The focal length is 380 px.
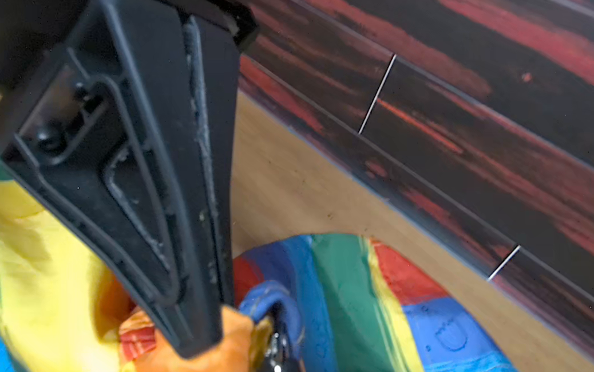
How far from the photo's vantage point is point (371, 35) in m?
0.49

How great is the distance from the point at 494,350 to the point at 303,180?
25.6 centimetres

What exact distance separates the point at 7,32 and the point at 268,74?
0.53m

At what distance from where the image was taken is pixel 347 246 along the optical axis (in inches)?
15.13

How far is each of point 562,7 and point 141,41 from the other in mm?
429

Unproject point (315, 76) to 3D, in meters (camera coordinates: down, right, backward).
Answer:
(-0.148, 0.024, -0.553)

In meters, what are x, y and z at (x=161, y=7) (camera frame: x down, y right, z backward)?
(-0.043, -0.035, -0.094)

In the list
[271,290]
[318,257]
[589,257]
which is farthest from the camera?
[589,257]

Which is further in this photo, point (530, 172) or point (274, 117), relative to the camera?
point (274, 117)

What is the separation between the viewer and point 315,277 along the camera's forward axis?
1.148 feet

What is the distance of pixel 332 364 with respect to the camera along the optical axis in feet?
0.96

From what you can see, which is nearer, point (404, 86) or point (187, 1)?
point (187, 1)

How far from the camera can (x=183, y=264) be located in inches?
3.73

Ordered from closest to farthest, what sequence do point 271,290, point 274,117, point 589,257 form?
point 271,290
point 589,257
point 274,117

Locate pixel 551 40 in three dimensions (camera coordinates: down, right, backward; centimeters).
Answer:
(-13.3, 24.6, -39.2)

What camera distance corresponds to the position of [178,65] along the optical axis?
0.10m

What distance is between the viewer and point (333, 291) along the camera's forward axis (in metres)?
0.34

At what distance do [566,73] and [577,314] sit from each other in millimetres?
246

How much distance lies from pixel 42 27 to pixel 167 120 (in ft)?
0.12

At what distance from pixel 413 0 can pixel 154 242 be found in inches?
17.24

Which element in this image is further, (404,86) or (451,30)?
(404,86)

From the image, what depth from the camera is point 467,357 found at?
1.002ft

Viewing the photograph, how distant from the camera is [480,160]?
0.46m
